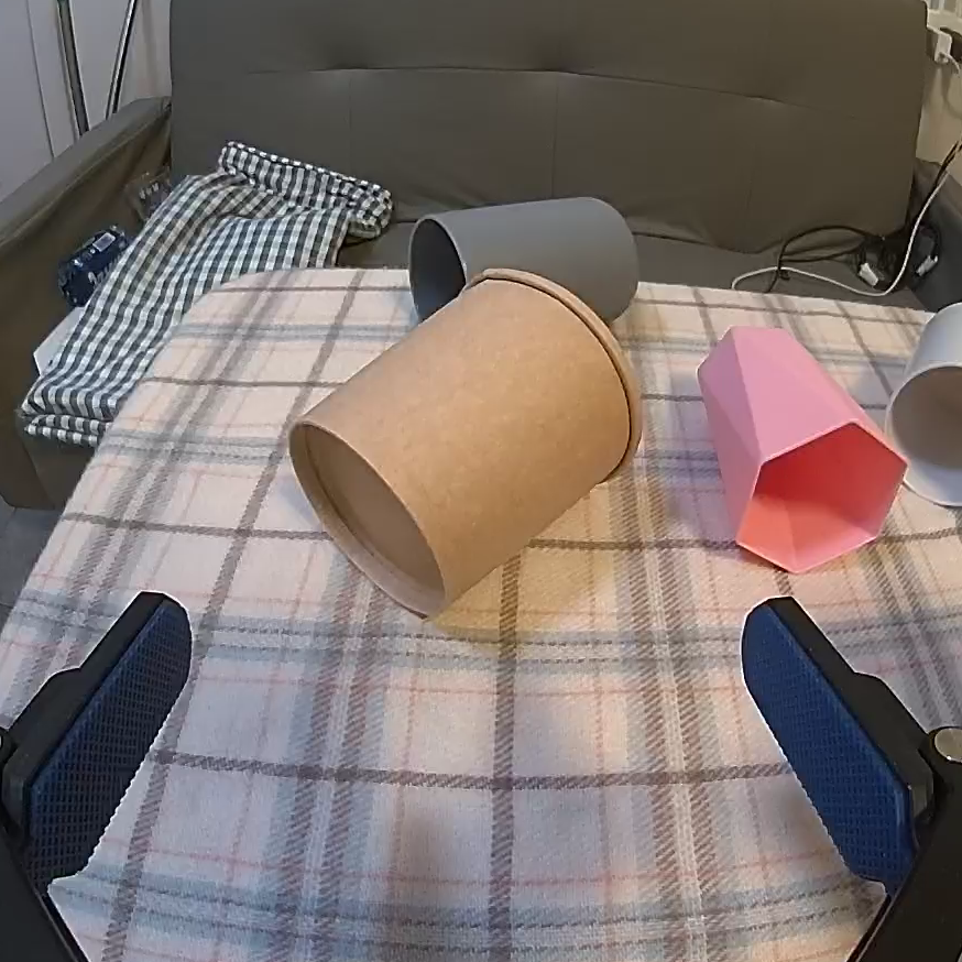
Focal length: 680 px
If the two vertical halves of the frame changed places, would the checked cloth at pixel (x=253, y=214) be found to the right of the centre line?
yes
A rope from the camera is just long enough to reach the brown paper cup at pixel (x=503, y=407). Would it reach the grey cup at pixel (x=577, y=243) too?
no
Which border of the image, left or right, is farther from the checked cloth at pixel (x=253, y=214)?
right
